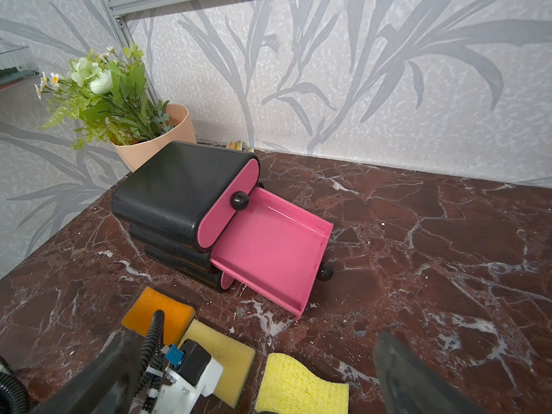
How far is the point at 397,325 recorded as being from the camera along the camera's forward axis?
0.371m

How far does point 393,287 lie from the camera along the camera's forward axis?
41.0 cm

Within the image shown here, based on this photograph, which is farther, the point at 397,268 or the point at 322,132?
the point at 322,132

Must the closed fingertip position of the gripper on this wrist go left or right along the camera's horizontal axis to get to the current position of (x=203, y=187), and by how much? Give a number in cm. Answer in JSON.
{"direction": "left", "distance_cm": 10.3}

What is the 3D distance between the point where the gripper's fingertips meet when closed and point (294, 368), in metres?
0.276

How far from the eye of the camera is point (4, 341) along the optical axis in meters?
0.398

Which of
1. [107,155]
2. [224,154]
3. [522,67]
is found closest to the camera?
[224,154]

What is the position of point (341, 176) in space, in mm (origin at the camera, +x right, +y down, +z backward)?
(165, -73, -616)

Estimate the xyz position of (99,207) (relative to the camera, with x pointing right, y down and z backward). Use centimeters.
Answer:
(-52.3, 0.2, -64.2)

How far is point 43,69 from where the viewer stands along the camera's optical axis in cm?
54.8

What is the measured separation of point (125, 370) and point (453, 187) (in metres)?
0.652

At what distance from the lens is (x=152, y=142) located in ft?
1.583

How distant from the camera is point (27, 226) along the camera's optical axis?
0.578 meters

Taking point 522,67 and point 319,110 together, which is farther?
point 319,110

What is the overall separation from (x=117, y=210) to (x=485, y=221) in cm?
67.2

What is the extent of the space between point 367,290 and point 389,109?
1.309 feet

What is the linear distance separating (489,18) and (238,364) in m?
0.665

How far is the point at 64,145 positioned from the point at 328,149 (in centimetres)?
77.1

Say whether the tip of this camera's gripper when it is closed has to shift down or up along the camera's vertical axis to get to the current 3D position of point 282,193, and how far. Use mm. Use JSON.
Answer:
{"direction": "up", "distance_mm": 84}

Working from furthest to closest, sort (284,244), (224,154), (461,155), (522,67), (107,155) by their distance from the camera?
1. (107,155)
2. (461,155)
3. (522,67)
4. (284,244)
5. (224,154)

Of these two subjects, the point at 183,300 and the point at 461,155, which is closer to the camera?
the point at 183,300

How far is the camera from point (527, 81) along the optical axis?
464 millimetres

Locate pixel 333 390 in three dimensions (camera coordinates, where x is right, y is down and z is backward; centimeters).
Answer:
(7.1, 21.7, -30.2)

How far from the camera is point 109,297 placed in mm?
443

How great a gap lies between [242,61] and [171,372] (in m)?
0.666

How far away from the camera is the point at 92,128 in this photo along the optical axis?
1.506 feet

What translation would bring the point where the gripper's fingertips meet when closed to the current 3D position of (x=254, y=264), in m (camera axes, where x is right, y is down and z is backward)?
(-0.030, 0.040, -0.300)
